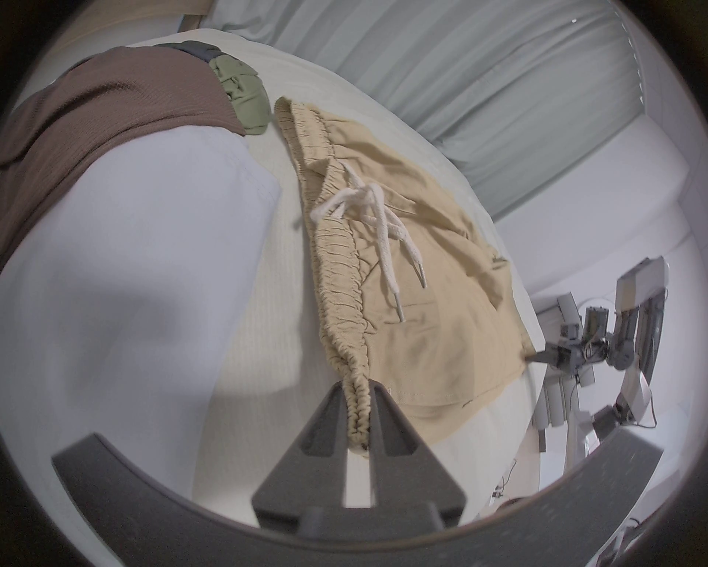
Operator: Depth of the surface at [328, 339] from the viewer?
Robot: 10 cm
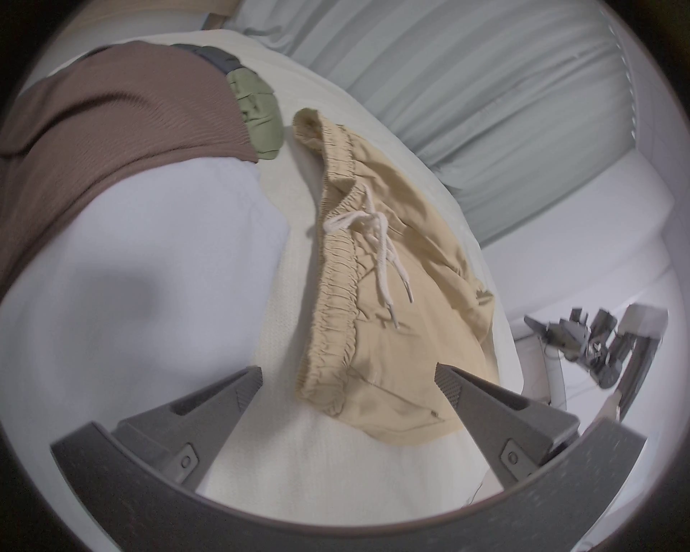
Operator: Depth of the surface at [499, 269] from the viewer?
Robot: 168 cm
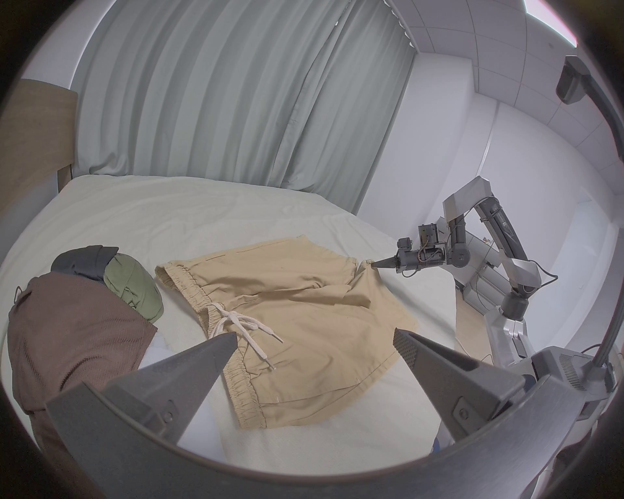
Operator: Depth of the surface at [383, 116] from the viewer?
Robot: 158 cm
